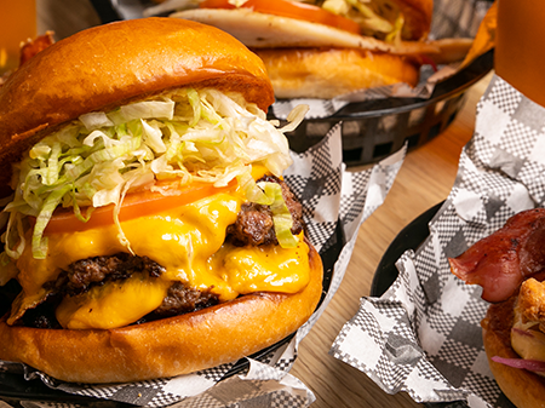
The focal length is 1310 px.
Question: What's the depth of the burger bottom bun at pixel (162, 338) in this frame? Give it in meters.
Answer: ~0.408 meters

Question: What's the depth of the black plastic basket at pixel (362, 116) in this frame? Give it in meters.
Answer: ~0.532 meters

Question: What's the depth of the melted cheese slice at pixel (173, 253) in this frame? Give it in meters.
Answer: ~0.415 meters

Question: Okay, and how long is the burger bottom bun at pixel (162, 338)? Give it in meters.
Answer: ~0.100 meters

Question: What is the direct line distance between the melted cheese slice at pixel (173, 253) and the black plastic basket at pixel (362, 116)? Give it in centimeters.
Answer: ~14.1 centimeters

